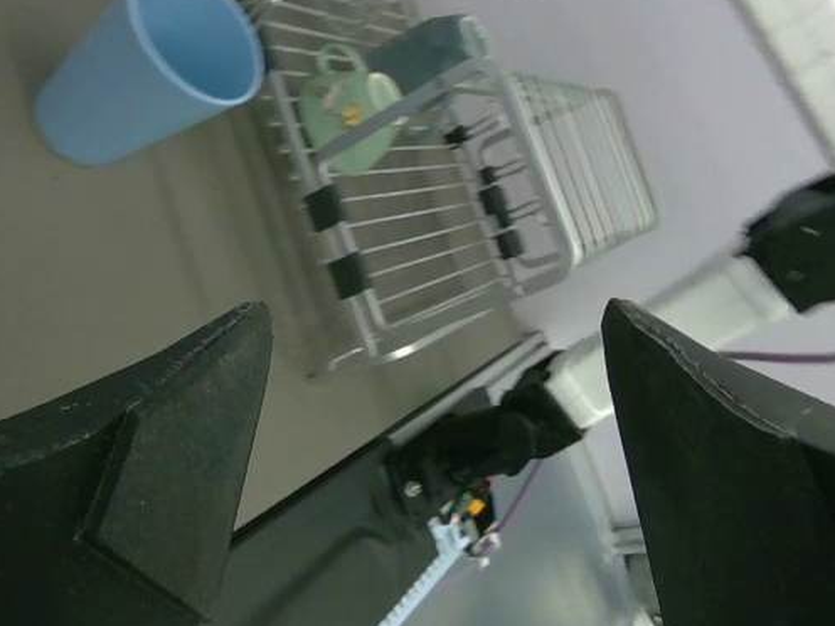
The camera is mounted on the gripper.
Query: In a mirror-image copy of this picture, where would the blue tumbler at (159, 88) be relative to the light green mug at (339, 100): left or right? Return JSON.
Result: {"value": "right"}
Query: If the blue tumbler at (159, 88) and the light green mug at (339, 100) got mixed up and traded places, where would the blue tumbler at (159, 88) sit relative to the light green mug at (339, 100) afterward, right or left? Return JSON.
Result: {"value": "right"}
Query: If a robot cleared objects in order of distance from the camera, farthest first, would the blue tumbler at (159, 88) be cleared before the light green mug at (339, 100)? Return JSON.
Result: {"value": "no"}
Query: Suppose a laser rangefinder on the camera measures both. Which reflection returns later, the light green mug at (339, 100) or the blue tumbler at (159, 88)? Return JSON.
Result: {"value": "the light green mug"}
